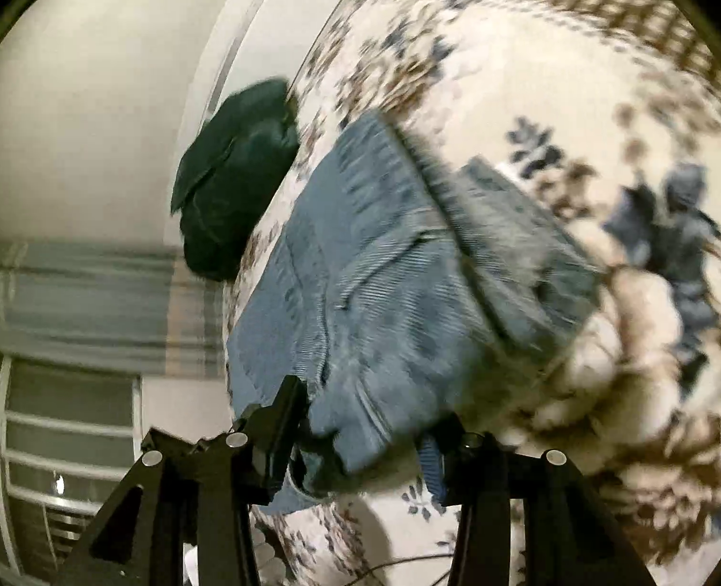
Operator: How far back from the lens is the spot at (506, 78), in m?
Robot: 0.264m
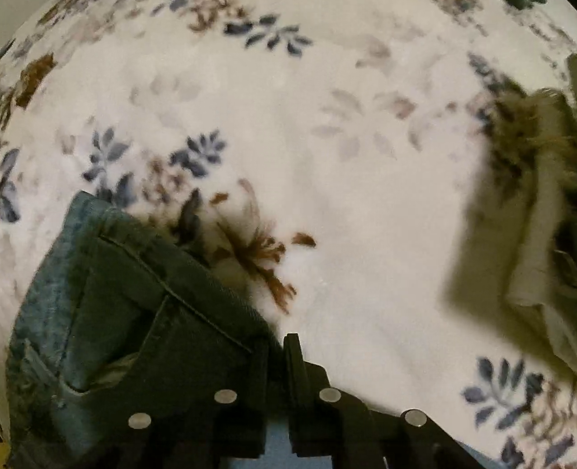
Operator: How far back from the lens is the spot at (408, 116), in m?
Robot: 0.182m
